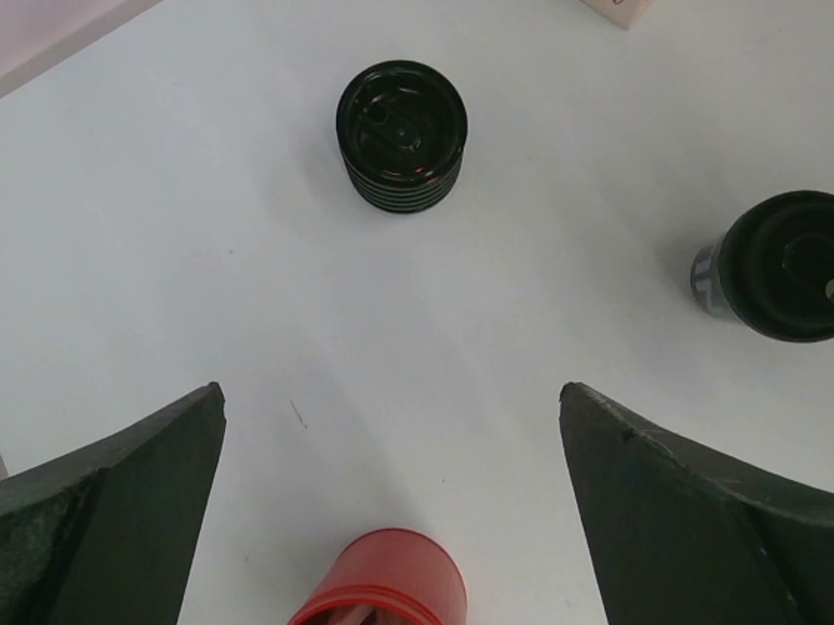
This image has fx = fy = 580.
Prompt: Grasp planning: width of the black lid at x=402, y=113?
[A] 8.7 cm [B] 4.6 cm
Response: [A]

